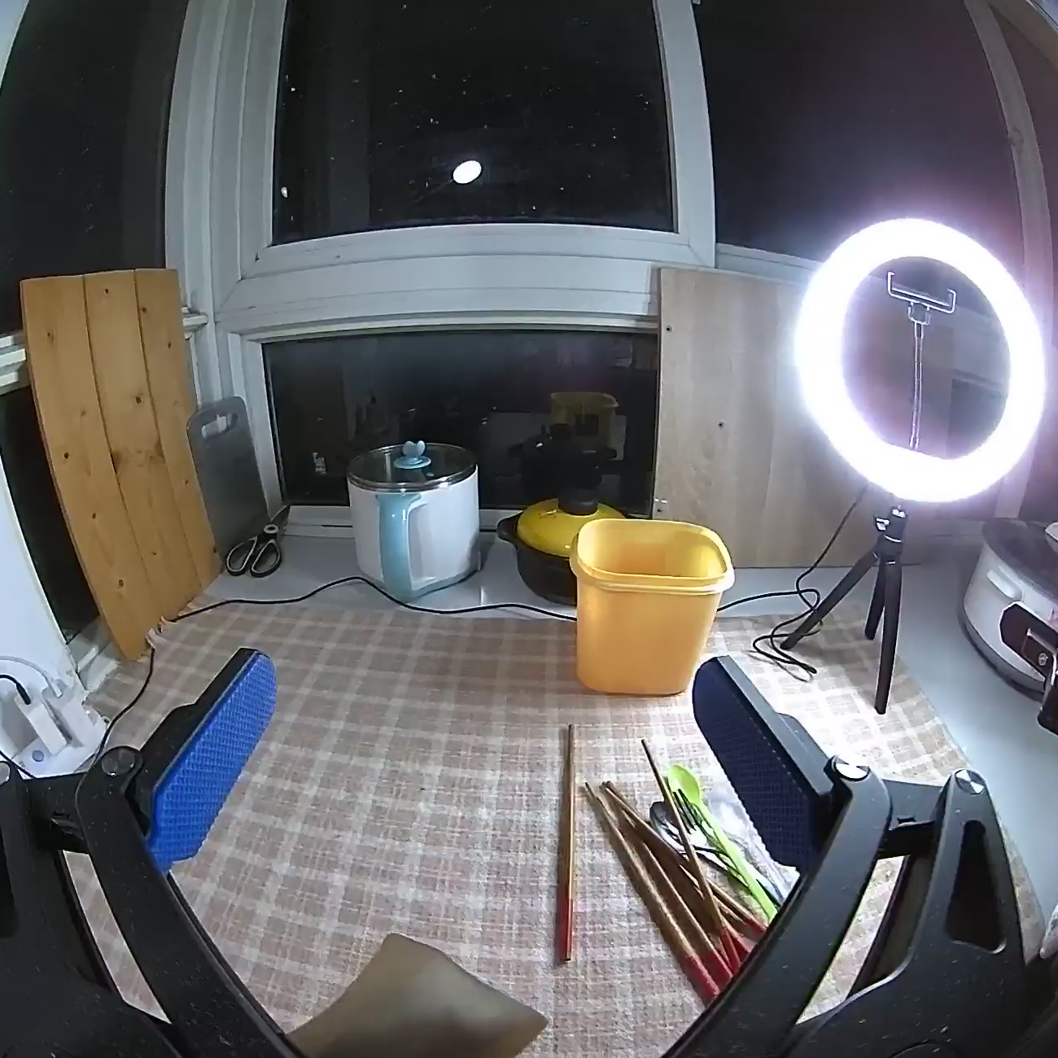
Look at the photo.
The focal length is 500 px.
Would you mind estimating how wide the electric pot located at (413, 494) is in inches? A rough figure will do.

Roughly 6 inches.

What is the true 3D distance from the chopstick located at (570, 780) to the electric pot located at (413, 494) in inches? A rough figure will do.

Roughly 14 inches.

The chopstick located at (570, 780) or the electric pot located at (413, 494): which one is nearer the camera?

The chopstick.

